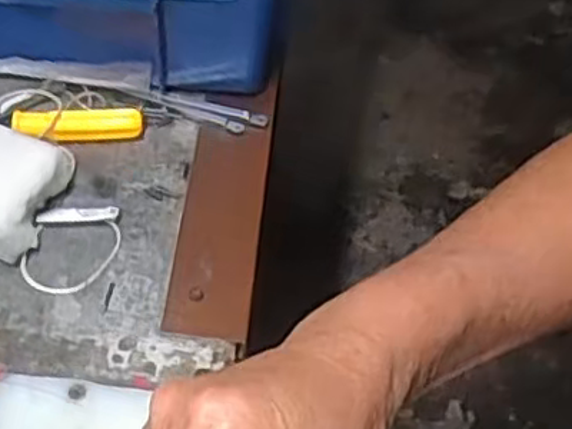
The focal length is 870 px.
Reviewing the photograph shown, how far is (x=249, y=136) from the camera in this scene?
46.6 centimetres

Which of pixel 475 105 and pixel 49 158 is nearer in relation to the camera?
pixel 49 158

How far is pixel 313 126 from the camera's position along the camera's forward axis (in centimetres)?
134.5

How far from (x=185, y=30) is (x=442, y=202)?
0.864 meters

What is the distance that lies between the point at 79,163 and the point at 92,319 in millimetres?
96

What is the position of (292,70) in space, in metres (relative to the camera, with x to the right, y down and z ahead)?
(0.008, -0.228, 1.405)

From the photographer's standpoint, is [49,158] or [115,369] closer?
[115,369]

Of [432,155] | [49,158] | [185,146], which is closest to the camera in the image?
[49,158]

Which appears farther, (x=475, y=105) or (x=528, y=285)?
(x=475, y=105)

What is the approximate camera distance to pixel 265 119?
1.540 ft

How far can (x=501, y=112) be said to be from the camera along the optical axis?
1403 millimetres

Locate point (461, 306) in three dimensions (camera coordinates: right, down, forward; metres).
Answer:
(0.059, 0.032, 0.305)

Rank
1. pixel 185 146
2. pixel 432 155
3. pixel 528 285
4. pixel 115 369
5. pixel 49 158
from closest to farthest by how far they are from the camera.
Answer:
pixel 528 285 < pixel 115 369 < pixel 49 158 < pixel 185 146 < pixel 432 155

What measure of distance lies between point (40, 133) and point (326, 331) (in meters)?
0.230

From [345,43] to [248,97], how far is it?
1.016m

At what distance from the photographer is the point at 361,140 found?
134.9 centimetres

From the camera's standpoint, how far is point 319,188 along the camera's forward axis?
124.6cm

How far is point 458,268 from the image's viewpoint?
12.36 inches

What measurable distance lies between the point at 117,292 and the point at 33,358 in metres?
0.050

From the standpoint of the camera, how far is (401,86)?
1436 millimetres

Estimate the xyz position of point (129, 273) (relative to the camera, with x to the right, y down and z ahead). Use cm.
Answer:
(-7.4, 2.8, 40.6)

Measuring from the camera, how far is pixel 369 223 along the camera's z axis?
126.3 cm

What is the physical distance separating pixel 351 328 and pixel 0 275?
193 millimetres
